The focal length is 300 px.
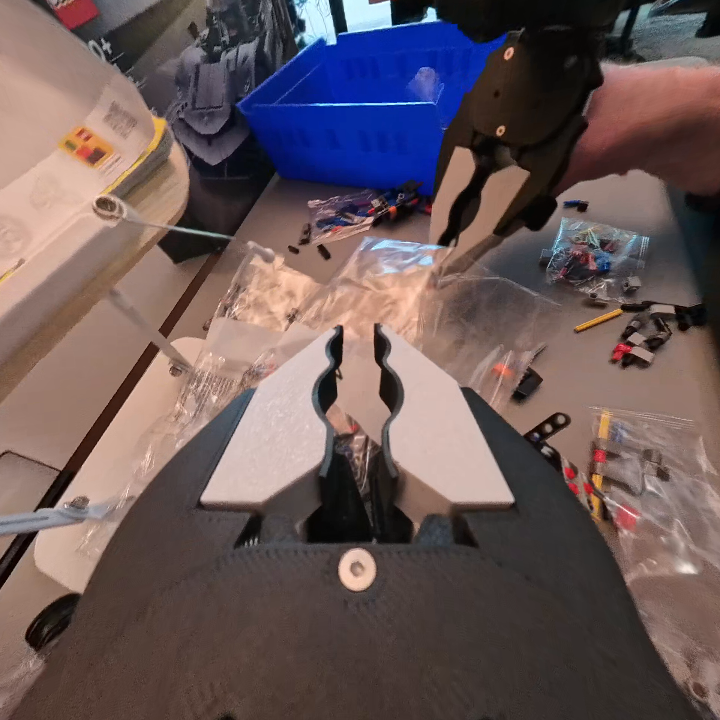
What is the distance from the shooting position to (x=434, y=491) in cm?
6.5

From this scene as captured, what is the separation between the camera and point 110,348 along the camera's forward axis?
36.3 cm

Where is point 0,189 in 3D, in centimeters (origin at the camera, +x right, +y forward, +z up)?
(-15.7, 13.2, 7.5)

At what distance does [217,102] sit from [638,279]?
0.500m

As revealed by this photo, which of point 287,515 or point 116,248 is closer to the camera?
point 287,515

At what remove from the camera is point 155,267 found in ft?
1.411

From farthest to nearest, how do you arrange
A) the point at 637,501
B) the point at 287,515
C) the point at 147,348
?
the point at 147,348 > the point at 637,501 > the point at 287,515

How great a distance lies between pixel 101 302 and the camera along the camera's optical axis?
1.359ft

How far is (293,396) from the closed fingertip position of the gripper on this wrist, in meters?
0.069

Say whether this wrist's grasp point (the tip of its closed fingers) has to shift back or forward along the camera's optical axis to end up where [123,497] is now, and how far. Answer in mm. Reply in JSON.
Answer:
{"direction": "forward", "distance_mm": 102}

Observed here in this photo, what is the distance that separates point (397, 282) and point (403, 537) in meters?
0.232

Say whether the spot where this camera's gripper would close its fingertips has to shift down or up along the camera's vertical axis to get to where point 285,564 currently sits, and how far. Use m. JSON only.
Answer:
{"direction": "down", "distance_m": 0.049}

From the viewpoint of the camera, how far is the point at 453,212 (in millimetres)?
237

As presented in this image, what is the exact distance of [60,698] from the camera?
4.0 centimetres

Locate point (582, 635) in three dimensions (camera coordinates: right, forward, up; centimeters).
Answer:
(3.1, 4.3, -3.9)

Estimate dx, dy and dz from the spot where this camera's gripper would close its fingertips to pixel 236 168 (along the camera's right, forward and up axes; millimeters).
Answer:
(-173, 270, 252)

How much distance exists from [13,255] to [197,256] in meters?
0.317

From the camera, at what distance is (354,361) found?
276 mm

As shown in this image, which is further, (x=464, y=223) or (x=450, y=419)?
(x=464, y=223)

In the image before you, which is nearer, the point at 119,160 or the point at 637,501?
the point at 119,160

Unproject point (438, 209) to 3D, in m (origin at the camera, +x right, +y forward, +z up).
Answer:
(0.063, 0.243, 0.121)

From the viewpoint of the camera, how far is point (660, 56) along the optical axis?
1591 mm

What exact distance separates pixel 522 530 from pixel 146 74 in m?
0.465

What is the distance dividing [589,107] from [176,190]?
0.267m

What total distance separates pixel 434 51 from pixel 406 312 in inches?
15.52

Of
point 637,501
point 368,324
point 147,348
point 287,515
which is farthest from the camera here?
point 147,348

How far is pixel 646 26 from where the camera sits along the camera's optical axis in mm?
1784
